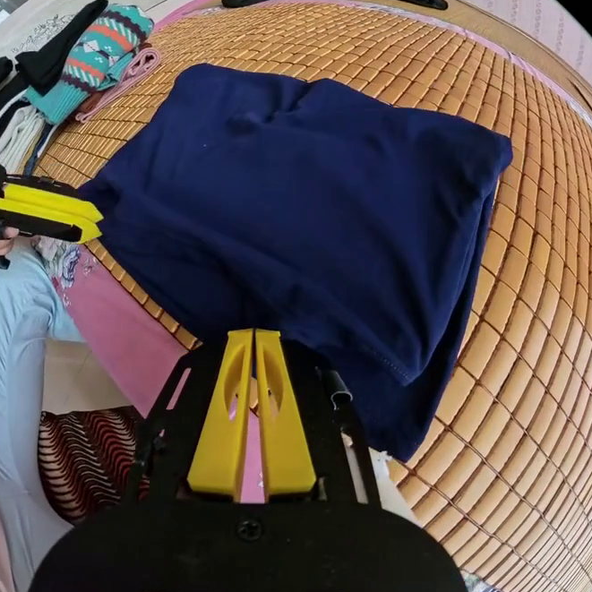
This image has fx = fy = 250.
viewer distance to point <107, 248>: 0.22 m
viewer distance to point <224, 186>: 0.21 m
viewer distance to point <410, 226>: 0.18 m
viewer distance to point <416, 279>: 0.16 m
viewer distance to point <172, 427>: 0.06 m
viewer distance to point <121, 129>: 0.30 m
